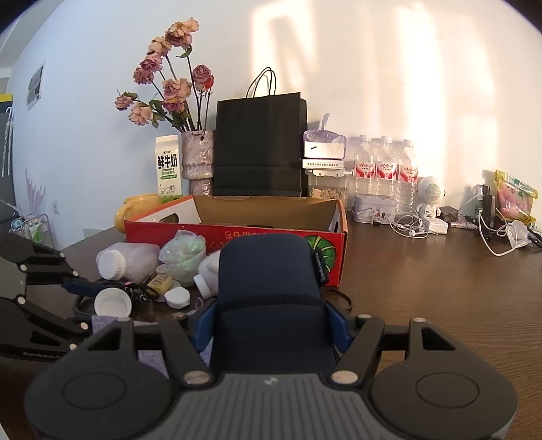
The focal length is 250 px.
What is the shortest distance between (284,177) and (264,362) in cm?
58.4

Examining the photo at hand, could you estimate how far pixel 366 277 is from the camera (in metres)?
0.331

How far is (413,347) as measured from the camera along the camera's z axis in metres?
0.066

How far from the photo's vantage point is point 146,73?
0.557 m

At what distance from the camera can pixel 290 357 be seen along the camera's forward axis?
10.5 cm

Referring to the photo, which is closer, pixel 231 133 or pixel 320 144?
pixel 320 144

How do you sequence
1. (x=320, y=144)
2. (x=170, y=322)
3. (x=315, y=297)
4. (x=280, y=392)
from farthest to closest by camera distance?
(x=320, y=144) > (x=315, y=297) > (x=170, y=322) > (x=280, y=392)

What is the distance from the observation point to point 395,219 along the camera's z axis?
0.588 m

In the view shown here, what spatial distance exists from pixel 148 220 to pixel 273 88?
0.553 metres

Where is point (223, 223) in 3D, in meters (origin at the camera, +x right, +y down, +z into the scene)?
(-0.110, -0.046, 0.555)

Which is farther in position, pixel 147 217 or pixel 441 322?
pixel 147 217

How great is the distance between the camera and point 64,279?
182mm

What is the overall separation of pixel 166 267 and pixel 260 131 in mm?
479

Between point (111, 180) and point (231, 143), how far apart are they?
2.316 feet

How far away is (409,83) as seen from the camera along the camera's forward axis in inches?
21.43

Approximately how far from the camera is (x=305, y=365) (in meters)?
0.103

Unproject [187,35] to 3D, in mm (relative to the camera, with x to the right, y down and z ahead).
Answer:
(-198, -486, 410)

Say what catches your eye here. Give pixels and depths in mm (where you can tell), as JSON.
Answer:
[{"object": "navy soft fabric zip pouch", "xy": [269, 290], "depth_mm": 128}, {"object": "open red cardboard box", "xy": [236, 233]}]
